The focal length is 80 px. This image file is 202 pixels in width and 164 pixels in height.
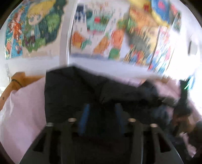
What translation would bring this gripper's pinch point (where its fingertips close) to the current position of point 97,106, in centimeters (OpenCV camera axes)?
(-0.9, 2.3, 6.8)

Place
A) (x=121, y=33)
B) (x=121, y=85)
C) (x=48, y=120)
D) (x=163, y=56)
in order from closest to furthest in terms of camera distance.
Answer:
(x=48, y=120) → (x=121, y=85) → (x=121, y=33) → (x=163, y=56)

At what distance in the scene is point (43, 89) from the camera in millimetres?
207

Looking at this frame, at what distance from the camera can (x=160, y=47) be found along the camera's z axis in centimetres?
41.5

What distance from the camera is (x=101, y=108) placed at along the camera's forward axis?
198 millimetres

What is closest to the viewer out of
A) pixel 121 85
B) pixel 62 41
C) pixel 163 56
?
pixel 121 85

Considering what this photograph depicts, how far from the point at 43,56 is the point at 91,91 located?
12.85 inches

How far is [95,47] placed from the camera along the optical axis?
0.34 metres

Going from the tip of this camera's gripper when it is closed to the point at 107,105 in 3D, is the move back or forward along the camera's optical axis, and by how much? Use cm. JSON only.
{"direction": "forward", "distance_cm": 7.2}

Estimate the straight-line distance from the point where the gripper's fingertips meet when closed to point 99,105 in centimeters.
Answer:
7.5

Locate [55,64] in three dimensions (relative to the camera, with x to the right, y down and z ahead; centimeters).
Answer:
(-23.8, -10.8, 34.5)

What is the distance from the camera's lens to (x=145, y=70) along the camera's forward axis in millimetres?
512

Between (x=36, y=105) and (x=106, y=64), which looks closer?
(x=36, y=105)

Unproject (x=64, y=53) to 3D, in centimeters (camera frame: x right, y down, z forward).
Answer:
(-18.1, -15.4, 32.5)

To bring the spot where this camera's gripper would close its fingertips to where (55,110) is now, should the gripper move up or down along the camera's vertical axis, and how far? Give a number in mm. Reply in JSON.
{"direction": "down", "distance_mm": 22}

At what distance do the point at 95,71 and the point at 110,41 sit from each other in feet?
0.60

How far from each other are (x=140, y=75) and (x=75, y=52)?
470 mm

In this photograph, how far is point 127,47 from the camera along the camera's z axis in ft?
1.26

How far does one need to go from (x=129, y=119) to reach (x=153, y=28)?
1.882 ft

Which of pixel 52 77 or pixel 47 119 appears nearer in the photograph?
pixel 47 119

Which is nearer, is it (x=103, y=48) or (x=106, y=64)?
(x=103, y=48)

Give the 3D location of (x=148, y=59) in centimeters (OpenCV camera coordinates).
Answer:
(34.4, -18.1, 46.3)

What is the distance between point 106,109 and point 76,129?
0.14 metres

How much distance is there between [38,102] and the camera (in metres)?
0.16

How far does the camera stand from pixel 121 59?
1.384ft

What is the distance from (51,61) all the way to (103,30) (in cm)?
30.8

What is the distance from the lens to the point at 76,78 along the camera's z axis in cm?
24.3
